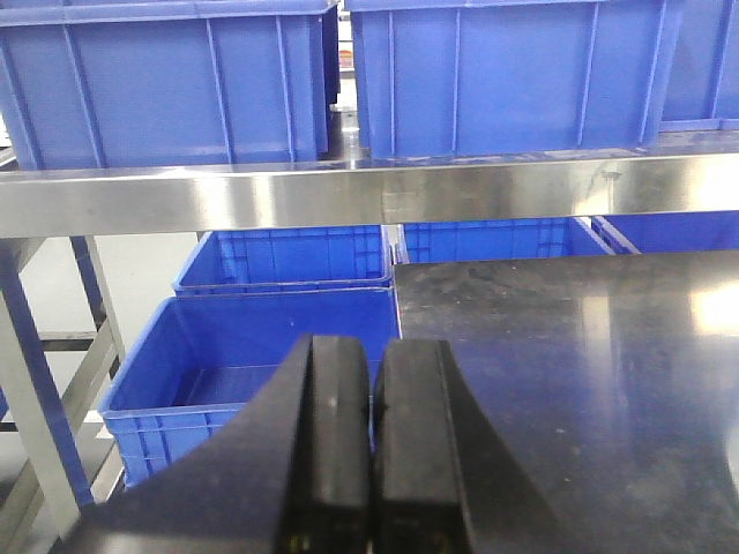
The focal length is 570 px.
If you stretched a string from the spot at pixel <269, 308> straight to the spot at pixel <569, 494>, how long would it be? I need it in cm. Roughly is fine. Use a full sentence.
Measured point to point, the spot at pixel <269, 308> and the spot at pixel <569, 494> are 81 centimeters apart.
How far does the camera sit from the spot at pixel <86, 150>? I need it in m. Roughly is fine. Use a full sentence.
Measured from the camera, the spot at pixel <86, 150> is 0.60 meters away.
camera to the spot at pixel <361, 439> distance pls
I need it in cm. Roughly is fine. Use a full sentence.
The spot at pixel <361, 439> is at a depth of 9 centimeters.
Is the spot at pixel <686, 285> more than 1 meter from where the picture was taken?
No.
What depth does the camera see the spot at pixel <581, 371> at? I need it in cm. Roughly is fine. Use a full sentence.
From the lens, the spot at pixel <581, 371> is about 43 centimeters away.
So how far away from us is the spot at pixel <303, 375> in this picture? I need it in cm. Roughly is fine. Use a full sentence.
The spot at pixel <303, 375> appears at a camera distance of 10 centimeters.
